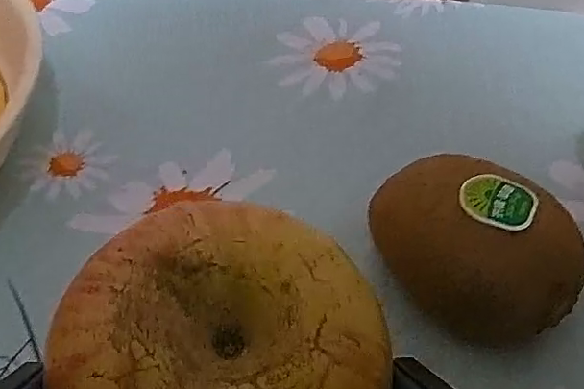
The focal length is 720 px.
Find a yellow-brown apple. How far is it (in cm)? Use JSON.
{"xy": [216, 379], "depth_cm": 12.1}
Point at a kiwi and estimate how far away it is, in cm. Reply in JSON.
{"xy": [494, 284], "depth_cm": 16.9}
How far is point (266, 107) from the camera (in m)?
0.27
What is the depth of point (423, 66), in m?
0.28
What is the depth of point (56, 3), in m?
0.32
